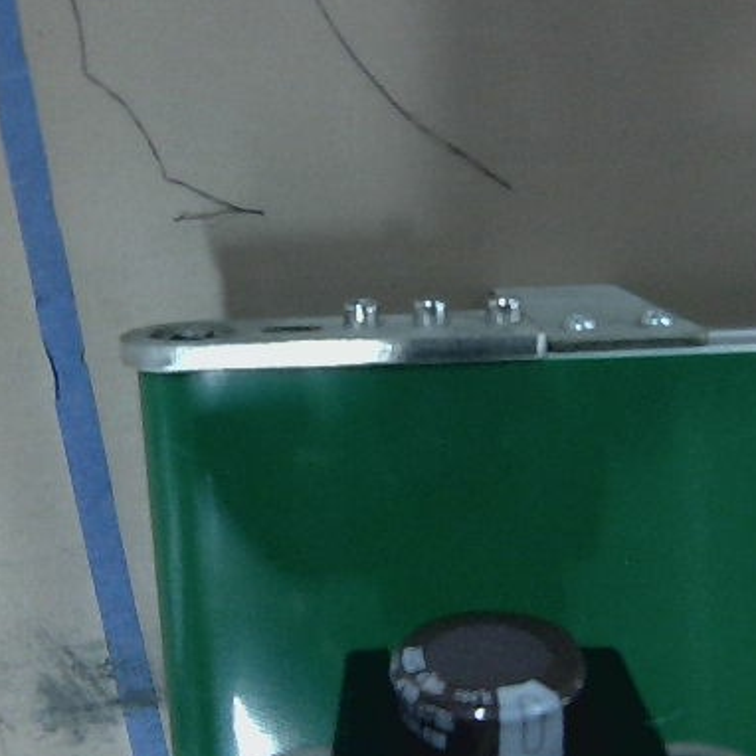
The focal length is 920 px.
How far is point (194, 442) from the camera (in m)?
0.176
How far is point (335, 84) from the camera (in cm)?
23.3
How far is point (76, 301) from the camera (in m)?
0.240
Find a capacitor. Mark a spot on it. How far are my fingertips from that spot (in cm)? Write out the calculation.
Where the fingertips would meet: at (479, 706), depth ≈ 16.0 cm
Capacitor: at (485, 681), depth ≈ 11.8 cm
Ahead = object depth - fingertip depth = 11.8 - 16.0 = -4.2 cm
Right of the fingertips ≈ -0.2 cm
Down from the fingertips ≈ -1.9 cm
Total distance = √(ahead² + right² + down²) = √((-4.2)² + (-0.2)² + (-1.9)²) = 4.6 cm
